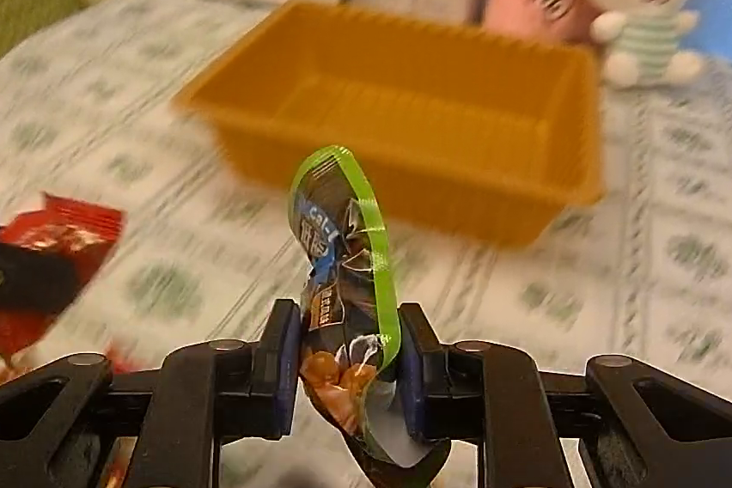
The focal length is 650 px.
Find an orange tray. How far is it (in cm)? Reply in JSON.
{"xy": [474, 133], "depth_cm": 50.3}
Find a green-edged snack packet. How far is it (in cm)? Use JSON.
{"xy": [350, 347], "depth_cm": 12.0}
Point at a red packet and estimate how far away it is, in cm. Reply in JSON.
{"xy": [78, 230], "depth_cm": 19.5}
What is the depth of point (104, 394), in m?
0.083
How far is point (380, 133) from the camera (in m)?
0.496
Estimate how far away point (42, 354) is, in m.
0.294
